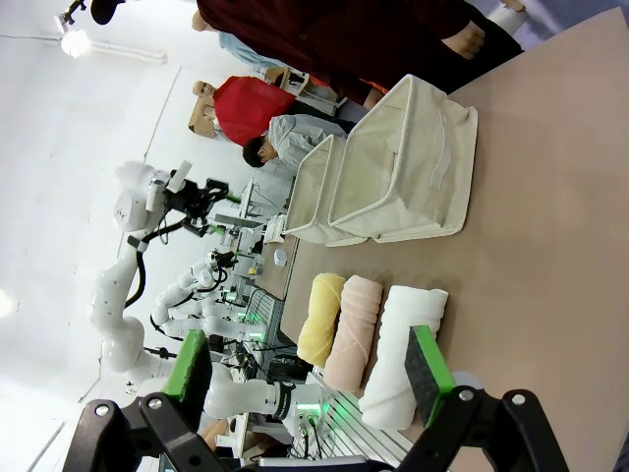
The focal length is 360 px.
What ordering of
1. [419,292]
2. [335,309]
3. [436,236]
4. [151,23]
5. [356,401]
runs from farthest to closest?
[151,23]
[356,401]
[335,309]
[436,236]
[419,292]

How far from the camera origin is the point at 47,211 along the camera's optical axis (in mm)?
4221

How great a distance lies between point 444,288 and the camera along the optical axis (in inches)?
19.94

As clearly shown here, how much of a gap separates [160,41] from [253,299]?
13.075ft

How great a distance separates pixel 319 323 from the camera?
0.801 meters

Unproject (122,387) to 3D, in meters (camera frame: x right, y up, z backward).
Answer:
(-2.715, -2.038, -4.226)

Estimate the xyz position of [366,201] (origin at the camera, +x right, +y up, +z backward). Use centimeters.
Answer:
(10.7, 8.9, -75.0)

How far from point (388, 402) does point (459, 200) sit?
0.311m

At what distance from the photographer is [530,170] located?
0.394m

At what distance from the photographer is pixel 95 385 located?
411.2 cm

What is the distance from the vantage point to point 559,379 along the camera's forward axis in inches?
11.08

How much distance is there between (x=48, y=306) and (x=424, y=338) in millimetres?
5753

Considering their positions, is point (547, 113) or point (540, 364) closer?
point (540, 364)

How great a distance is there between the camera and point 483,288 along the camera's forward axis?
1.415 feet

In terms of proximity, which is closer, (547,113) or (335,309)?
(547,113)

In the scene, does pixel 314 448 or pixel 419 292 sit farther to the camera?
pixel 314 448

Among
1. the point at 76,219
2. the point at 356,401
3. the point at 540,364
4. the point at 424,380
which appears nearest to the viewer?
the point at 424,380

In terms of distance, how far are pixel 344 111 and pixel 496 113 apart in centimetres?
386.3

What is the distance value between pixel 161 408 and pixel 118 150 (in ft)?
18.220

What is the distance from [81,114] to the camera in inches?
171.30

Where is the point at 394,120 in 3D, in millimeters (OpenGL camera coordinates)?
(153, 237, -653)

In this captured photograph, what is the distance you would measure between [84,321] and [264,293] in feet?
11.857

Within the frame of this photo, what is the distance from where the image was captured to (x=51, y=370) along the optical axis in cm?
413.8
